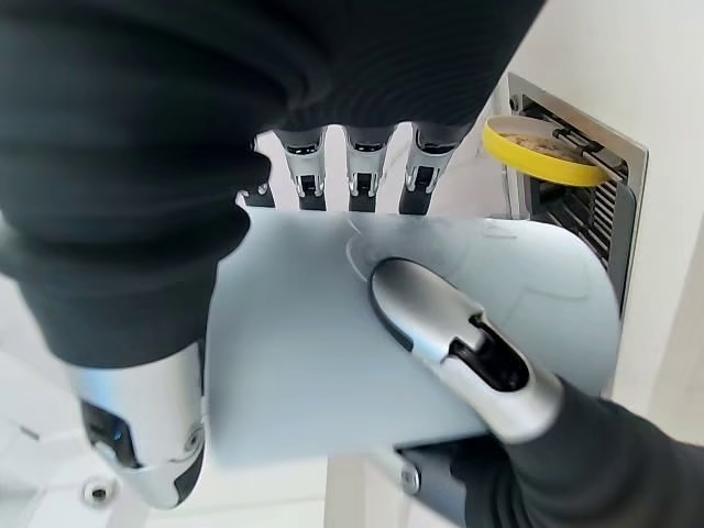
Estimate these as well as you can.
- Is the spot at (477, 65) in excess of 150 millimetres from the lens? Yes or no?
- no
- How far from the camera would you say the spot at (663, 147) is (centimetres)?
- 28.6 centimetres
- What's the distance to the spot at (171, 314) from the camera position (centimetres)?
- 6.4 centimetres
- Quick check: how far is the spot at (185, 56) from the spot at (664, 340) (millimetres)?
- 526 millimetres
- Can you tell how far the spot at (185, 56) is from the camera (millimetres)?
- 46 millimetres
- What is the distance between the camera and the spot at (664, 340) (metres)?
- 0.386 metres
